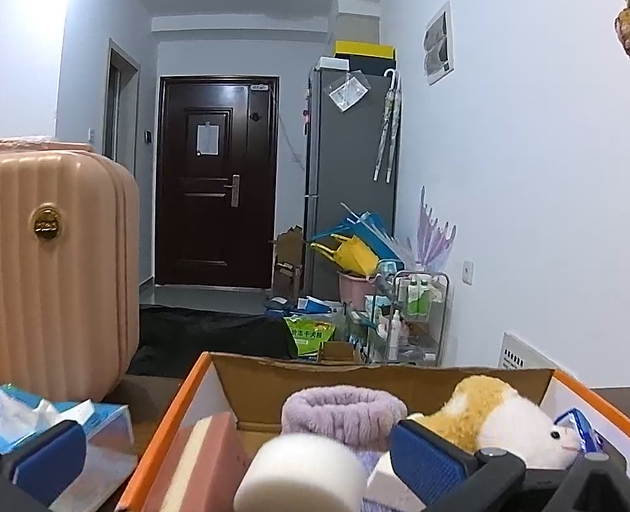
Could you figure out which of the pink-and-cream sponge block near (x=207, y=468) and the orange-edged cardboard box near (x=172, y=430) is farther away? The orange-edged cardboard box is the more distant one.
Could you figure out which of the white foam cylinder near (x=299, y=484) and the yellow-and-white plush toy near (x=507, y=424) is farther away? The yellow-and-white plush toy is the more distant one.
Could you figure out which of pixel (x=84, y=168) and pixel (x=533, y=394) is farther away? Pixel (x=533, y=394) is the more distant one.
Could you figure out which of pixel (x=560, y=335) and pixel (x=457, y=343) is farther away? Pixel (x=457, y=343) is the more distant one.
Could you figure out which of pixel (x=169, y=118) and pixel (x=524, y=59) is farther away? Pixel (x=169, y=118) is the more distant one.
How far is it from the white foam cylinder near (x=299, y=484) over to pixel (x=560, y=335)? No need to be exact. Around 1.20 metres.
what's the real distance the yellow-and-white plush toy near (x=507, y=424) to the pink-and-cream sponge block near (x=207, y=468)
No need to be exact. It's about 0.19 metres.
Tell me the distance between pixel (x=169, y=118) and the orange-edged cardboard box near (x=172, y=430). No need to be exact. 4.79 metres
